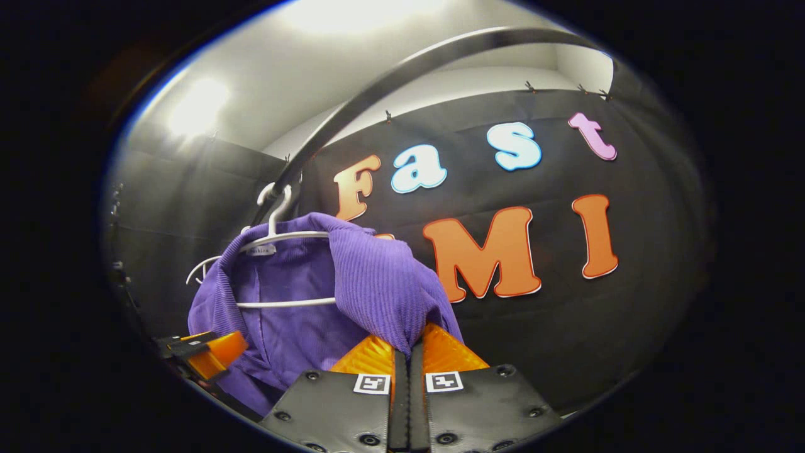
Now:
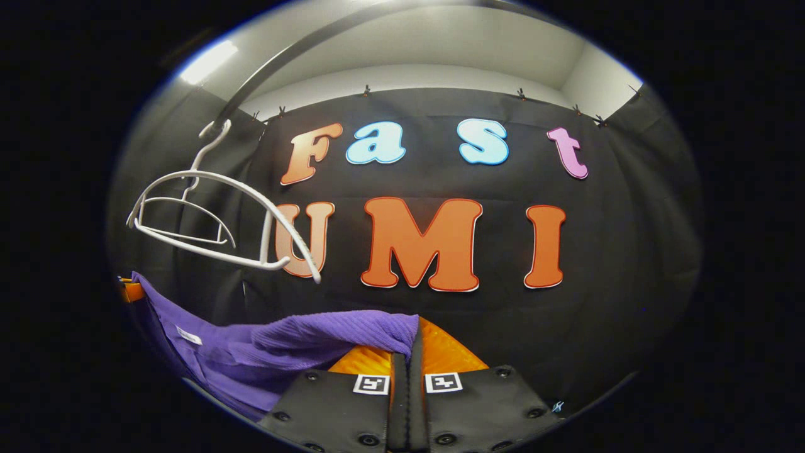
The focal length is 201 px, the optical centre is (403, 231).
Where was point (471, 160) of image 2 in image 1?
[510, 167]
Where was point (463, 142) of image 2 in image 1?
[496, 151]
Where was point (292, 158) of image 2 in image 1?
[340, 197]
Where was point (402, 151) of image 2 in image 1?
[444, 172]
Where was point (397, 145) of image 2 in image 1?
[437, 167]
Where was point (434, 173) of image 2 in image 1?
[480, 188]
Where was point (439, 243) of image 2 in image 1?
[499, 253]
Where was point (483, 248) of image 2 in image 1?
[540, 251]
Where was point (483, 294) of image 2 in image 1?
[546, 293]
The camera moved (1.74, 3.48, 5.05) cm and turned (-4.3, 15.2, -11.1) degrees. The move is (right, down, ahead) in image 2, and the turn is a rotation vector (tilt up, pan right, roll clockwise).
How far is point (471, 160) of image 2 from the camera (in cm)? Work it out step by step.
Same point in image 1: (510, 167)
Lens distortion: too large to triangulate
Depth by eye ~ 65.8 cm
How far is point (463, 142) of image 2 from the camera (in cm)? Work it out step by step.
Same point in image 1: (496, 151)
Lens distortion: too large to triangulate
Depth by eye ~ 67.9 cm
